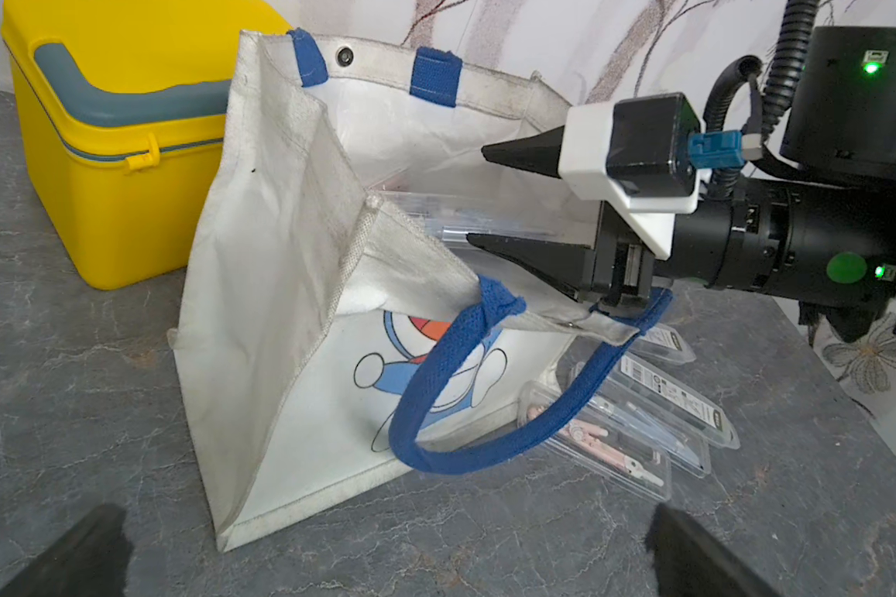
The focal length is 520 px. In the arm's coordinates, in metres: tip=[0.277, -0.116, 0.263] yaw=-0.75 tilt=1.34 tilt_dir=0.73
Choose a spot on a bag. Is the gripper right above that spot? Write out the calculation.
Bag: at (276, 301)
Spot straight below the gripper: below the image
Gap right in the image ≈ -0.017 m
Gap up in the image ≈ 0.144 m
Image right, in the arm's axes = (cos(yaw), sin(yaw)) = (cos(-0.75), sin(-0.75)) = (0.732, -0.682)
Image up, in the arm's axes = (-sin(yaw), cos(yaw)) = (0.682, 0.732)
Move = gap right * image right + gap up * image up = -0.017 * (0.732, -0.682) + 0.144 * (0.682, 0.732) = (0.086, 0.117) m
Goal = tip + move = (0.277, -0.116) + (0.086, 0.117) = (0.363, 0.001) m
Distance to move = sqrt(0.086^2 + 0.117^2) = 0.145 m
Lined up (within 0.02 m)? 0.145 >= 0.02, so no
